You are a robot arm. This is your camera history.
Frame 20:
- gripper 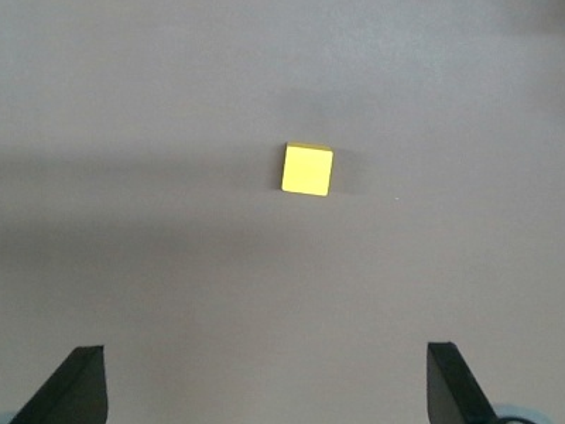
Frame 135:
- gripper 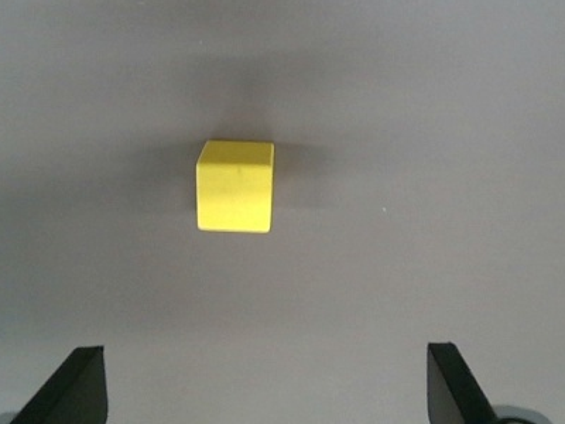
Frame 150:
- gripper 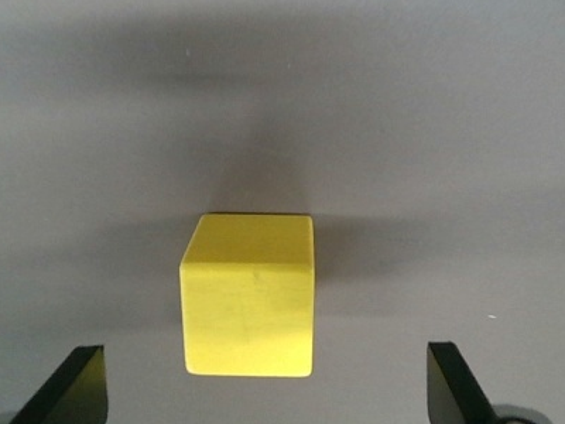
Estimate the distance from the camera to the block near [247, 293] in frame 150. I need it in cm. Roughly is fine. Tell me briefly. Roughly 20 cm.
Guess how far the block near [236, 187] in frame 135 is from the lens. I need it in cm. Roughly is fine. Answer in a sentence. I'd say 36 cm.
